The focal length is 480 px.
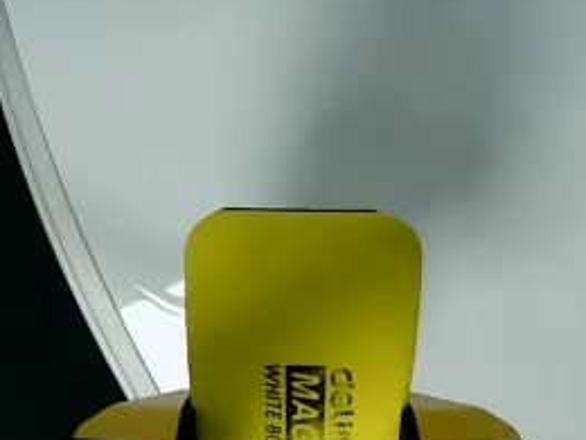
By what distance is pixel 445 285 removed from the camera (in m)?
0.216

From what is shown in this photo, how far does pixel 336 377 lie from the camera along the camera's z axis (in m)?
0.091

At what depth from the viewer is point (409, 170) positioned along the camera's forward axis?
0.211 metres

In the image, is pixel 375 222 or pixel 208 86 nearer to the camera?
pixel 375 222

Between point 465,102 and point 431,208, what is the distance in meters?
0.053

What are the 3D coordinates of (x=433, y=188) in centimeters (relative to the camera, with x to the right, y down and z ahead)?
(6.5, -1.4, 21.2)

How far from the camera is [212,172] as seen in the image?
0.688 feet

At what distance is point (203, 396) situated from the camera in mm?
91

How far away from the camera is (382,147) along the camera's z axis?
0.210 metres

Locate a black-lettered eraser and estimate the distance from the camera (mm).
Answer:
(303, 411), 91 mm

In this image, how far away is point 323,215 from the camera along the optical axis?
0.093 meters

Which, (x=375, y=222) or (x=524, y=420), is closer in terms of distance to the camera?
(x=375, y=222)

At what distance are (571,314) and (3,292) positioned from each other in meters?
0.299

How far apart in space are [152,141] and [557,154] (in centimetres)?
19.8

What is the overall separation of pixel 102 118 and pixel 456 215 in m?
0.172

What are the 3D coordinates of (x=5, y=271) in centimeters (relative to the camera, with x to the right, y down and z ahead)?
(-14.9, 2.9, 21.3)

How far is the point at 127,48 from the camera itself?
205 mm
